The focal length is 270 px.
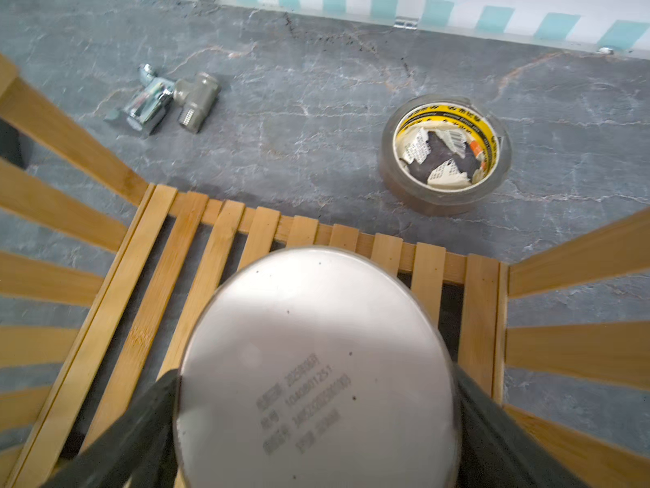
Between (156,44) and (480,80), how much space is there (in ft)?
1.20

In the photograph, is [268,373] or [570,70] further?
[570,70]

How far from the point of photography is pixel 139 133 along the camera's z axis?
270 mm

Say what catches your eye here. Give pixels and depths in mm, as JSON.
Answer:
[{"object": "white-lidded jar", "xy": [313, 338], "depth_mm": 91}]

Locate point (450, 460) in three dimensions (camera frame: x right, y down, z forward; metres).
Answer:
(0.035, 0.057, 0.081)

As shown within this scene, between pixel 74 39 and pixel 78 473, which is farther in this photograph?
pixel 74 39

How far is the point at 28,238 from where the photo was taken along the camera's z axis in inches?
9.38

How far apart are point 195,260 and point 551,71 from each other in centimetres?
37.3

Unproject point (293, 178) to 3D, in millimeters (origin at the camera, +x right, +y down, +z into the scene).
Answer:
(-30, -56, 248)

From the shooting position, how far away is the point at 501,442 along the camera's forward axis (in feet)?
0.21

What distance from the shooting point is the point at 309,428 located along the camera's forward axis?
8.4 centimetres

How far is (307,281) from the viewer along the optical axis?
0.319 ft

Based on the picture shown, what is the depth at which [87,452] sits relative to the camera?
6.0 cm

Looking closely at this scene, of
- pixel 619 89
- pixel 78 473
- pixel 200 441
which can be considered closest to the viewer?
pixel 78 473

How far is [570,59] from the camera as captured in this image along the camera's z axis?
0.912 ft

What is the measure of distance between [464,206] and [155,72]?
0.34 meters

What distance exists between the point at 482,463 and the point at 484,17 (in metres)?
0.40

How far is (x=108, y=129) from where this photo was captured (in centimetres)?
27.3
